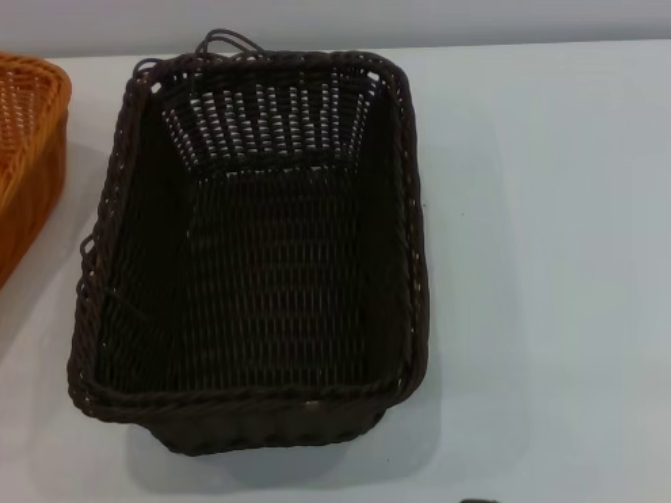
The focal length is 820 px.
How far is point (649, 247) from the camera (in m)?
0.63
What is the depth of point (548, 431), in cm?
54.6
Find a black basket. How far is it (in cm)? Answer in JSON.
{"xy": [252, 294], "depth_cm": 60.4}
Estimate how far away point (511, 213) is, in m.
0.65
